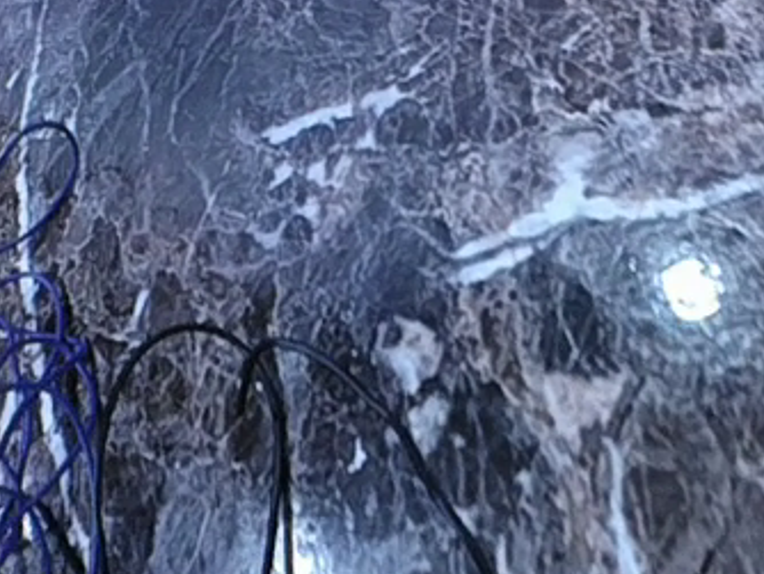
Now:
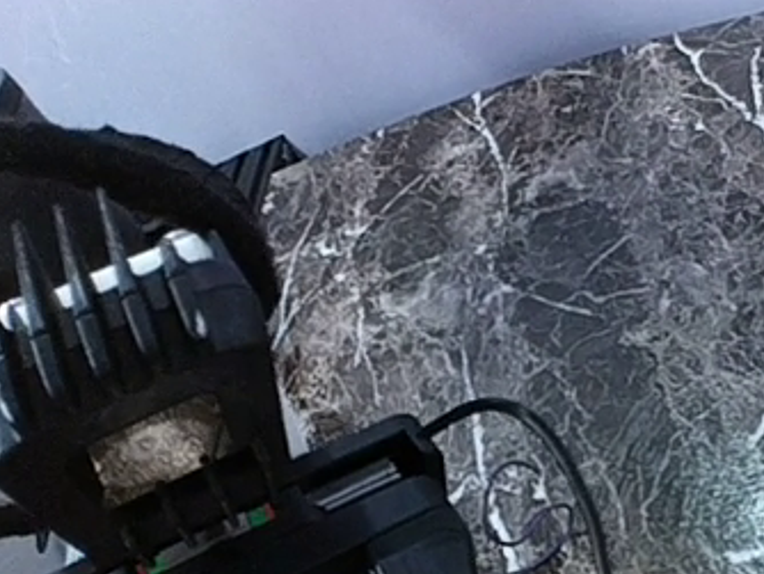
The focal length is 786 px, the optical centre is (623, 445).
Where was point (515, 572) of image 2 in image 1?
[23, 239]
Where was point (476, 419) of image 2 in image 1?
[34, 67]
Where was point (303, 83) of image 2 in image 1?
out of view
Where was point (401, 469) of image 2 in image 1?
moved
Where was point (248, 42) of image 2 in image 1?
out of view
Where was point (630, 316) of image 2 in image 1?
out of view
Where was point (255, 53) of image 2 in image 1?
out of view
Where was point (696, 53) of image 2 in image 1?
out of view
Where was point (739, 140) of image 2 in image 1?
out of view
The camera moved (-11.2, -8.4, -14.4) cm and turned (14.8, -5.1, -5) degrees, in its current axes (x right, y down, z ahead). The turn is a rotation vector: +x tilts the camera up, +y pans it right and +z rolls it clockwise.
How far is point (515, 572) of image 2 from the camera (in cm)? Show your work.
In image 1: (23, 239)
Lens distortion: too large to triangulate
Estimated depth ≈ 35.3 cm
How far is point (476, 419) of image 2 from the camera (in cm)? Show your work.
In image 1: (34, 67)
Lens distortion: too large to triangulate
Estimated depth ≈ 40.6 cm
